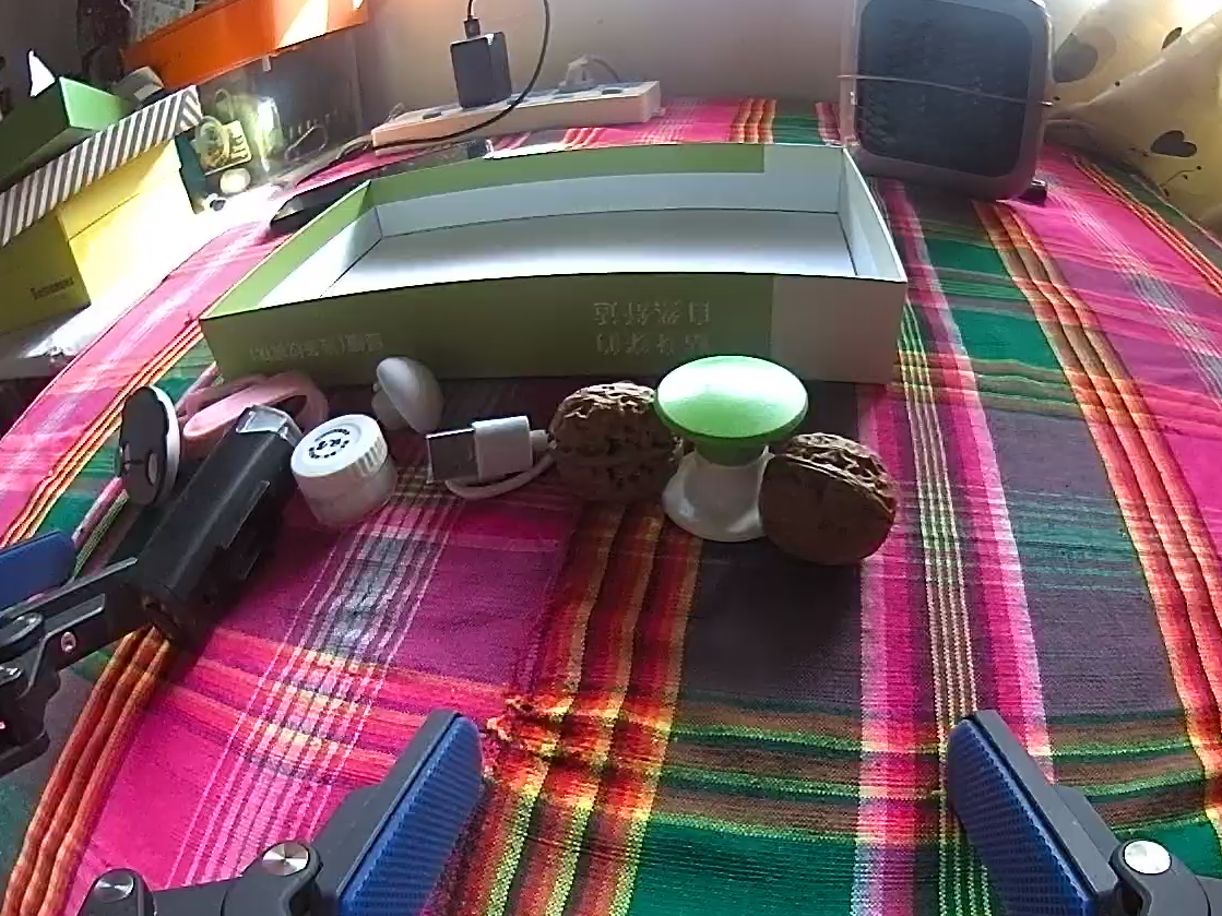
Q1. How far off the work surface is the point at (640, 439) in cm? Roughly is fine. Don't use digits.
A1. two centimetres

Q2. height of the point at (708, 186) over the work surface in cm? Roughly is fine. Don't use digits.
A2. two centimetres

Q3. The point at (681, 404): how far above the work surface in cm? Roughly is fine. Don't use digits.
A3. three centimetres

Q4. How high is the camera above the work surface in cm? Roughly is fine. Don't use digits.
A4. twelve centimetres

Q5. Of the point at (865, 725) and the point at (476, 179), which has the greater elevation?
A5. the point at (476, 179)

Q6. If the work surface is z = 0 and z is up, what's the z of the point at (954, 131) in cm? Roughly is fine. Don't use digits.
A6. four centimetres

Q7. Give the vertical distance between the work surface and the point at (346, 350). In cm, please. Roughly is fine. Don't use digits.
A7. two centimetres

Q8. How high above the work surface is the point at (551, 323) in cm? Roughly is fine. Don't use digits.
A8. two centimetres

